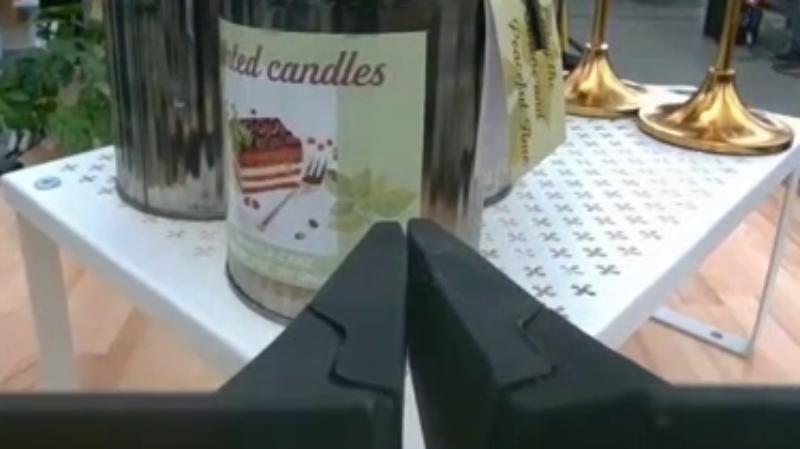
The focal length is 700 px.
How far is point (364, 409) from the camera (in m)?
0.035
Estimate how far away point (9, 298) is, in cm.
43.9
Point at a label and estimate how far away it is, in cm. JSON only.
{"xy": [326, 93], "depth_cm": 15.7}
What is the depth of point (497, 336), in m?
0.068
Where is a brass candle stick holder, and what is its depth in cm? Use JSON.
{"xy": [711, 122], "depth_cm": 31.7}
